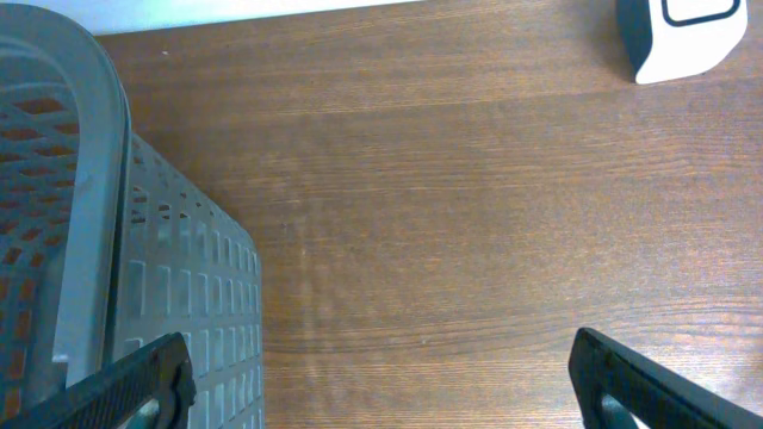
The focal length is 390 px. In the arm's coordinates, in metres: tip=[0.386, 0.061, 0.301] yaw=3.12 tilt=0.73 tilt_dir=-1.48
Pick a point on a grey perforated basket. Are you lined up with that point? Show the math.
Grey perforated basket: pixel (72, 238)
Spot straight below the gripper: (411, 328)
Gap right in the image: about -0.117 m
Gap up in the image: about 0.034 m
Image right, in the arm's axes = (cos(yaw), sin(yaw)) = (cos(3.12), sin(3.12)) = (-1.000, 0.022)
Image up, in the arm's axes = (-sin(yaw), cos(yaw)) = (-0.022, -1.000)
Move = gap right * image right + gap up * image up = -0.117 * (-1.000, 0.022) + 0.034 * (-0.022, -1.000) = (0.116, -0.037) m
Goal = tip + move = (0.386, 0.061) + (0.116, -0.037) = (0.502, 0.024) m
Length of the move = sqrt(0.116^2 + (-0.037)^2) = 0.122 m
Lined up (within 0.02 m)? 0.122 >= 0.02, so no
